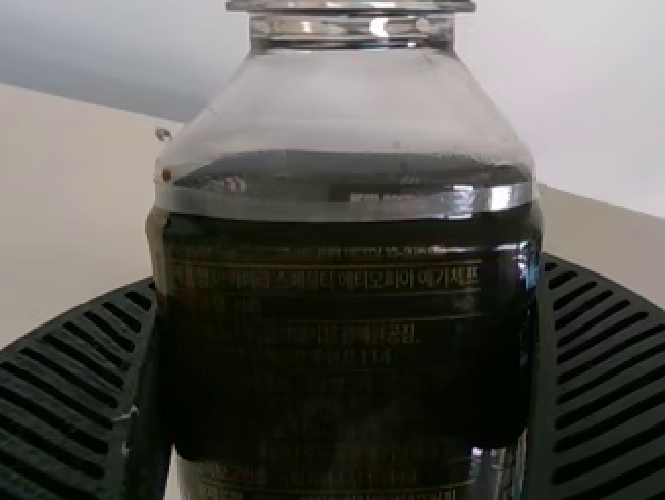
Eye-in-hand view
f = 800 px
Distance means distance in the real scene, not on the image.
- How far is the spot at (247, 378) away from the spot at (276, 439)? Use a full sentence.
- The spot at (276, 439) lies at a distance from the spot at (247, 378) of about 9 millimetres.
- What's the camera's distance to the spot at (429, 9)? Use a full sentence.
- The z-distance from the camera to the spot at (429, 9) is 109 millimetres.
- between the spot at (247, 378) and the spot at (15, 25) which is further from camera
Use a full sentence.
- Of the spot at (247, 378) and the spot at (15, 25), the more remote from the camera is the spot at (15, 25).
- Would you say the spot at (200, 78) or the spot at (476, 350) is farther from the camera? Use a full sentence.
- Comparing the spot at (200, 78) with the spot at (476, 350), the object at greater depth is the spot at (200, 78).
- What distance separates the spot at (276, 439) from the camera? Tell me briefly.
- The depth of the spot at (276, 439) is 106 millimetres.
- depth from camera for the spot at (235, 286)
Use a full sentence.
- In camera coordinates, the spot at (235, 286) has a depth of 102 millimetres.
